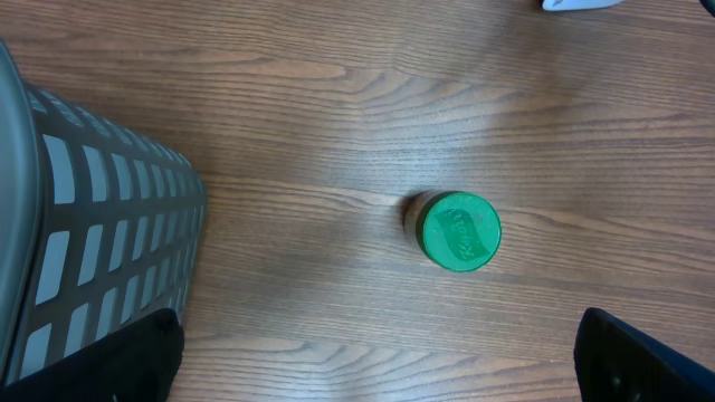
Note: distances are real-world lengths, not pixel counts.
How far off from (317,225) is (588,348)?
0.987ft

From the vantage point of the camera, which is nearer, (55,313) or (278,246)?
(55,313)

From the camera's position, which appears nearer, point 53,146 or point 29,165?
point 29,165

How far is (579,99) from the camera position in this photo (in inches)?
14.93

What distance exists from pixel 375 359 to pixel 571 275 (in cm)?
22.7

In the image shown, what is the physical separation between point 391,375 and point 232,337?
0.558 feet

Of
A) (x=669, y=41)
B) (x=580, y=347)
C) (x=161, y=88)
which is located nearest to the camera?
(x=580, y=347)

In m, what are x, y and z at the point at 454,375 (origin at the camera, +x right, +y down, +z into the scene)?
(0.102, 0.186, 0.385)

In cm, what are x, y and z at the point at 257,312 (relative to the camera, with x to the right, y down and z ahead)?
(-10.4, 11.3, 37.1)

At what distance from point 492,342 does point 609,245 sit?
6.47 inches

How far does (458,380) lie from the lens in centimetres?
38.6

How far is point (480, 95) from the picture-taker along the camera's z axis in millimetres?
374

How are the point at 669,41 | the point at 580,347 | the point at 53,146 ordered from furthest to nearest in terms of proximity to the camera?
the point at 669,41
the point at 53,146
the point at 580,347

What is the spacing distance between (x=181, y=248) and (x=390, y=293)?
0.669 feet

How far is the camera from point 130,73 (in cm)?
35.4

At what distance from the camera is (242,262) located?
0.368m

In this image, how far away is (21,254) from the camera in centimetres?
9.4

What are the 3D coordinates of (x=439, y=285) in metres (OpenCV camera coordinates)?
(0.085, 0.088, 0.380)

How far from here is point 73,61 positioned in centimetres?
35.1

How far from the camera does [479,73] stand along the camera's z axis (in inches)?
14.67

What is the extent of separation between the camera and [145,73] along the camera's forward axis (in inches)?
13.98

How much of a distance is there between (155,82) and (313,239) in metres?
0.220

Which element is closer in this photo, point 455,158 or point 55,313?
point 55,313
